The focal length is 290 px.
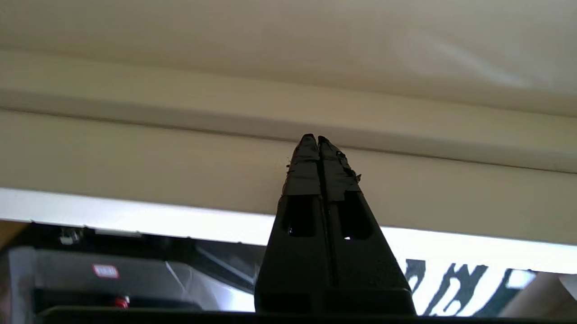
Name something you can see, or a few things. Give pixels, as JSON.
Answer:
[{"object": "drawer", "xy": [180, 157]}]

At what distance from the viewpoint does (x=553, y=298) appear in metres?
0.739

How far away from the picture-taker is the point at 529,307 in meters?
0.752

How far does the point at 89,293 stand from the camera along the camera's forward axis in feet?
1.426

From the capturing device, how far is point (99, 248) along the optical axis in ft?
1.386

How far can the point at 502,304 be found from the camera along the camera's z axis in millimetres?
749

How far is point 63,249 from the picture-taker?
41.5cm
